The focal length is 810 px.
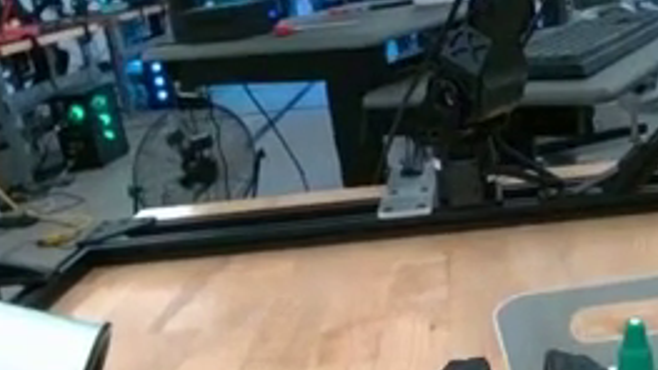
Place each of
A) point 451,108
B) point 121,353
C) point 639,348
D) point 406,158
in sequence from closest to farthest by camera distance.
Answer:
1. point 639,348
2. point 121,353
3. point 451,108
4. point 406,158

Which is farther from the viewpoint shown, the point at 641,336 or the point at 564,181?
the point at 564,181

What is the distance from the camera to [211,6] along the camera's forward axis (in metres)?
1.28

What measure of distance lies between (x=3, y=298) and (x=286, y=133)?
9.286 ft

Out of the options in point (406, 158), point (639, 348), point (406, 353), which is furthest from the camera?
point (406, 158)

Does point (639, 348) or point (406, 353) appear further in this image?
point (406, 353)

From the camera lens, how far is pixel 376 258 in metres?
0.70

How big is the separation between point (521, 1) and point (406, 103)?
0.14 meters

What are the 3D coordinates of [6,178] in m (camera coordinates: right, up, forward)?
(-1.571, 0.021, 4.240)

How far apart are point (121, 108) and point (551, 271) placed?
4285 mm

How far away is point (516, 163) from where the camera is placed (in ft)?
2.55

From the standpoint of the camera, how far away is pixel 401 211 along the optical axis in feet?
2.47

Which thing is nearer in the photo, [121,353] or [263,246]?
[121,353]

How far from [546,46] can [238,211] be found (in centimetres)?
50.4

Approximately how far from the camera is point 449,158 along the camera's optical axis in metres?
0.74

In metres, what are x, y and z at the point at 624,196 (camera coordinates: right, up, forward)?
(0.269, -0.010, 0.709)

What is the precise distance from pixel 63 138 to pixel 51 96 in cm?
23.9

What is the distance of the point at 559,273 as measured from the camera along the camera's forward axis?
61.1 cm

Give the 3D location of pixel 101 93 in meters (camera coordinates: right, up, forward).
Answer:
(-1.192, 0.479, 4.556)

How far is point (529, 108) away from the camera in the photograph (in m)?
0.98

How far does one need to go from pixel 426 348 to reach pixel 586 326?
152mm

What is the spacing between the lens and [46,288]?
0.73m

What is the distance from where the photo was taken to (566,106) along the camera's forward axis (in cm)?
96.2
